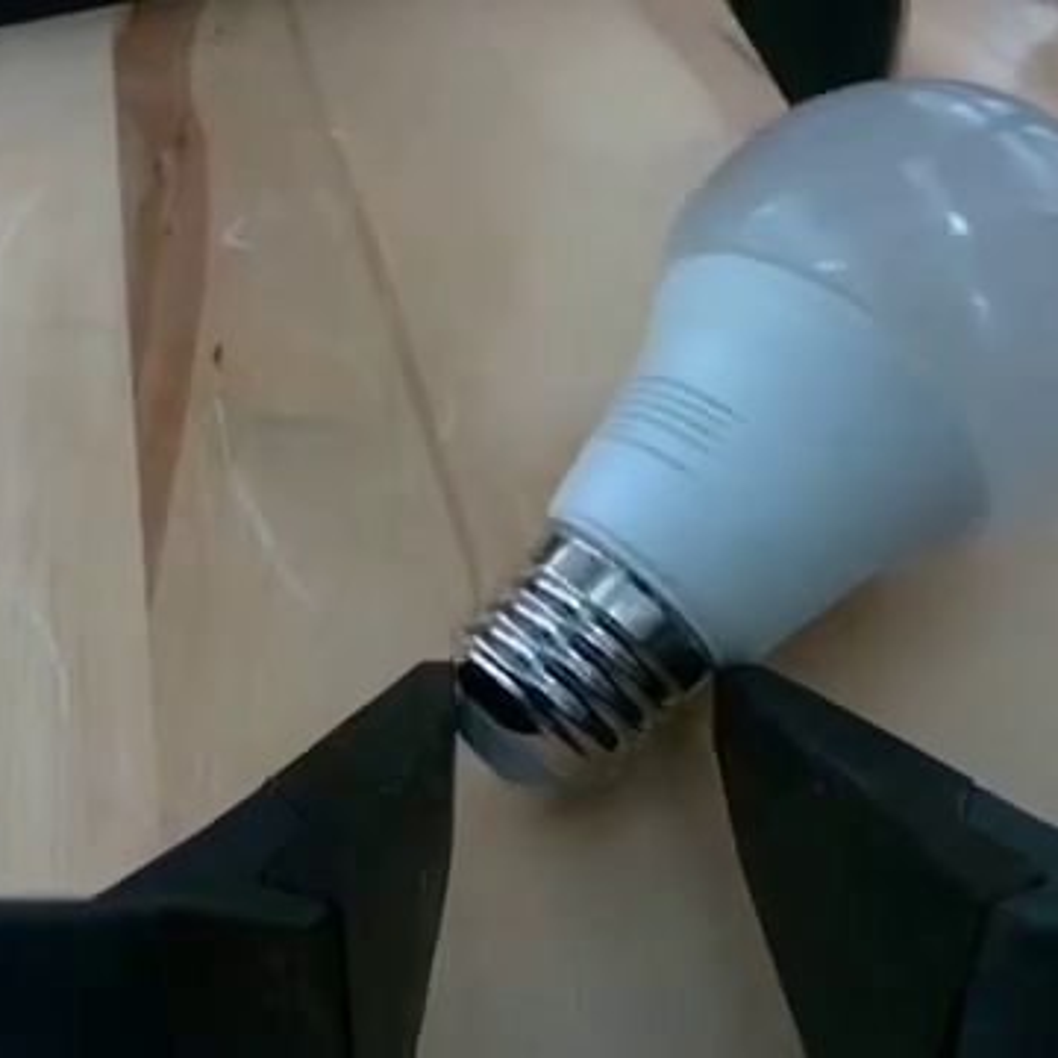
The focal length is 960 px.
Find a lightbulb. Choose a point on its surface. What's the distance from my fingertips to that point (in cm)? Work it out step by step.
Where the fingertips would meet: pixel (593, 703), depth ≈ 11.0 cm
Lightbulb: pixel (880, 392), depth ≈ 10.1 cm
Forward = object depth - fingertip depth = 10.1 - 11.0 = -0.9 cm
Right of the fingertips ≈ 3.0 cm
Down from the fingertips ≈ -3.4 cm
Distance = sqrt(forward^2 + right^2 + down^2) = sqrt((-0.9)^2 + 3.0^2 + (-3.4)^2) = 4.6 cm
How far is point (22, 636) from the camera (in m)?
0.134
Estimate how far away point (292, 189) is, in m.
0.199
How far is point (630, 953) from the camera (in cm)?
10.4
